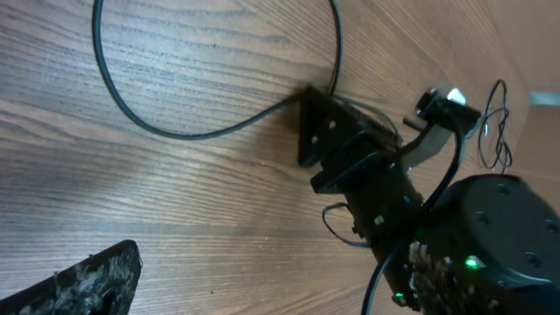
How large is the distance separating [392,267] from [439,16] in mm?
398

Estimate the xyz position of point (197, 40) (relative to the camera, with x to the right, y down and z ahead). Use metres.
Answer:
(-0.065, -0.091, 0.220)

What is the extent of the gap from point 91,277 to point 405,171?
9.03 inches

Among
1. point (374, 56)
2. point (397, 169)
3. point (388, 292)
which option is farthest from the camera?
point (388, 292)

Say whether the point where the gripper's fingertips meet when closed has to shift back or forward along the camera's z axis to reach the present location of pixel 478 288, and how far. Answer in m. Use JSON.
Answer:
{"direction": "back", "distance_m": 0.029}

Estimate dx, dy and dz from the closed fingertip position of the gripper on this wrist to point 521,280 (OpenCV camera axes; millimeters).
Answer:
(118, 26, 42)

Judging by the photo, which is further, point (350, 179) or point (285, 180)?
point (285, 180)

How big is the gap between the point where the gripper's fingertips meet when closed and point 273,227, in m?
0.224

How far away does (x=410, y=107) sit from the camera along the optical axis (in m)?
0.434

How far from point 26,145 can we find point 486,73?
29.26 inches

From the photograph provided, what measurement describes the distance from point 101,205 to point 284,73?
0.632 feet

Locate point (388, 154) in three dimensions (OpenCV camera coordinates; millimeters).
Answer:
(89, -3, 234)

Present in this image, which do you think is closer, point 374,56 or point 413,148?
point 413,148

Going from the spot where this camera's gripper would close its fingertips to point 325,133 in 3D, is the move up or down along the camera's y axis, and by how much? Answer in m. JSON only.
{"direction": "up", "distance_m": 0.055}

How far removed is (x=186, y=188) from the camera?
243 mm

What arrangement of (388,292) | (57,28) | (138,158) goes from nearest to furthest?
(57,28)
(138,158)
(388,292)

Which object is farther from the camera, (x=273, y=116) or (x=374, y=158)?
(x=273, y=116)

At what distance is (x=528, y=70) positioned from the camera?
706 mm

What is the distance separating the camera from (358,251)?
43.8 centimetres

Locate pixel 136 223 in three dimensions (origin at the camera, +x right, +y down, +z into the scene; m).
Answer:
(-0.114, 0.052, 0.224)

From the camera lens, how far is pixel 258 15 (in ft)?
0.810

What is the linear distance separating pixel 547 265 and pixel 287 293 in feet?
0.908

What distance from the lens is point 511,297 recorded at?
0.203 feet

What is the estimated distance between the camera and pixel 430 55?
438 millimetres

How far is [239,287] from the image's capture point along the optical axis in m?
0.306

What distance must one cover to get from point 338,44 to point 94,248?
297 mm

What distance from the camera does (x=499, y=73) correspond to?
63.3cm
